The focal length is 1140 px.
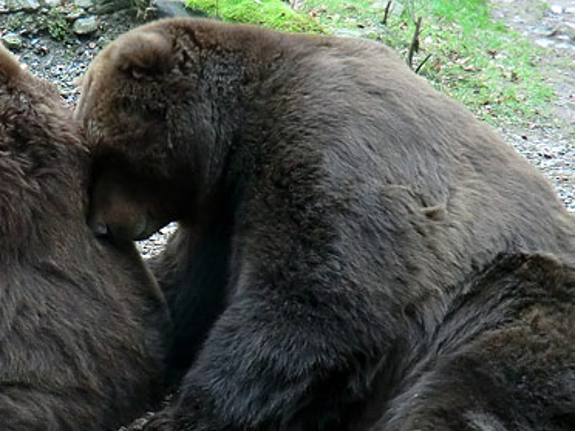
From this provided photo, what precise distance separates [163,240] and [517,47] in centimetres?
563

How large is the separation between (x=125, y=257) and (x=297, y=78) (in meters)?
1.16

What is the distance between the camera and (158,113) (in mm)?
5200

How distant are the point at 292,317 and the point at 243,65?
1.25m

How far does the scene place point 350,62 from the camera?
5.28 metres

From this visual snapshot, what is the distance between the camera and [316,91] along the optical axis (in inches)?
201

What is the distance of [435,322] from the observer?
4972 mm

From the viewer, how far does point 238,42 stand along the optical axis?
5.40 metres

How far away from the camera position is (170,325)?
5508mm

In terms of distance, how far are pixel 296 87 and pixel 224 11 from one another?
3776 mm

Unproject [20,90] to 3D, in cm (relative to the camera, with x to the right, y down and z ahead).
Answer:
(-118, -56, 497)

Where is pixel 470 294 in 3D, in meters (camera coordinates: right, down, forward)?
(0.79, 0.34, 5.07)

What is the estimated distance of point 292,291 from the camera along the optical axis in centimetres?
482

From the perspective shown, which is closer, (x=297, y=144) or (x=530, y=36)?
(x=297, y=144)

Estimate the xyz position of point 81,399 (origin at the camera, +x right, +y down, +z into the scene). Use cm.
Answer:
(-90, 80, 489)

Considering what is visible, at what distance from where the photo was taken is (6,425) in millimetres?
4621

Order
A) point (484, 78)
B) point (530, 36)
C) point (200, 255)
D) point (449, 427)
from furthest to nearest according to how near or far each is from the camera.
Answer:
point (530, 36) > point (484, 78) > point (200, 255) > point (449, 427)

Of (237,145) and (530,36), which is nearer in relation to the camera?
(237,145)

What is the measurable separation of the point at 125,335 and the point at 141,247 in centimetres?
232

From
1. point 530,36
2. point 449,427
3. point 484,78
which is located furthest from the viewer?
point 530,36

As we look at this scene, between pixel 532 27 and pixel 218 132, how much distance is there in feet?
27.2

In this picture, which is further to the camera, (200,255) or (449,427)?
(200,255)

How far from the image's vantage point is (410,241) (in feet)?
16.1
